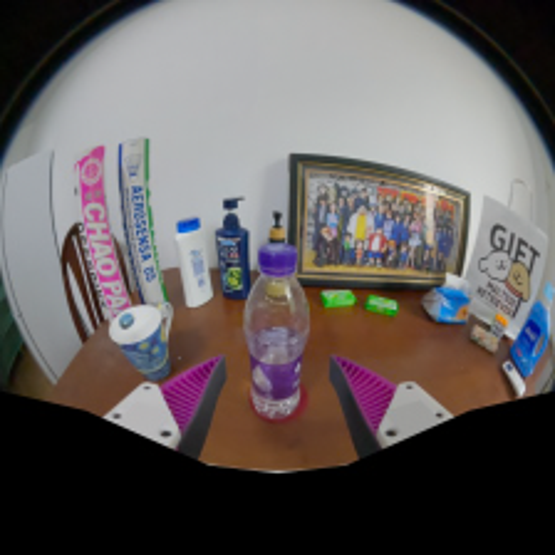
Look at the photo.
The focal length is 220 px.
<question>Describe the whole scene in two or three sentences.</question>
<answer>A brown wooden table stands in front of a plain white wall, seen through a wide-angle lens with two gripper fingers reaching in from below. Various everyday items sit on it, including several bottles, a patterned mug, small green packets and a framed group picture. A gift bag stands on the right and tall printed packages stand on the left.</answer>
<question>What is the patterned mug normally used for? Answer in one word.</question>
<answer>Drinking</answer>
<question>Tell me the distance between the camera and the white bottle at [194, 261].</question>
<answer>It's 44.9 centimeters away.</answer>
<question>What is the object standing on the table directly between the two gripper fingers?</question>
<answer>It is a clear plastic bottle with a purple cap and a purple label.</answer>
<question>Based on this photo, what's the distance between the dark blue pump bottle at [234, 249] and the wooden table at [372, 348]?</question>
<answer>Estimated: 35.7 centimeters.</answer>
